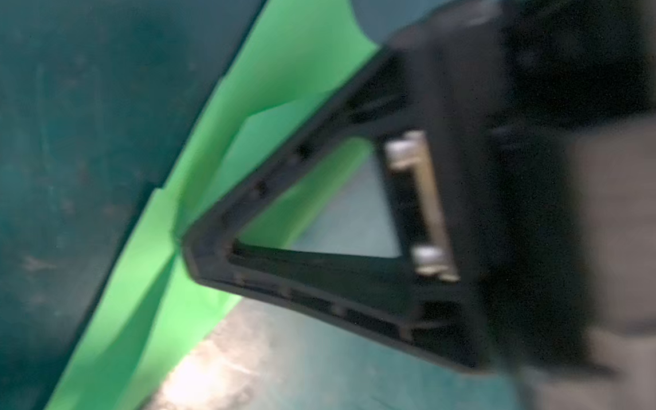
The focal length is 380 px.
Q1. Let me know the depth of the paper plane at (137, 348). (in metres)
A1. 0.104 metres

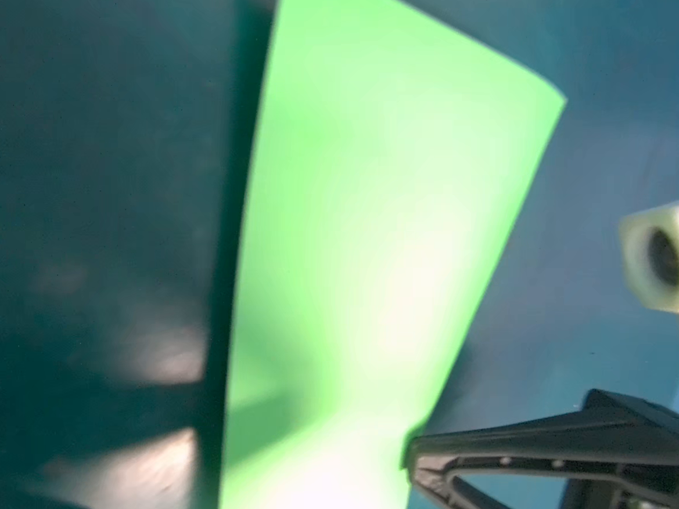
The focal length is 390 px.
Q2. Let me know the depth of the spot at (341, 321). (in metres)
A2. 0.116 metres

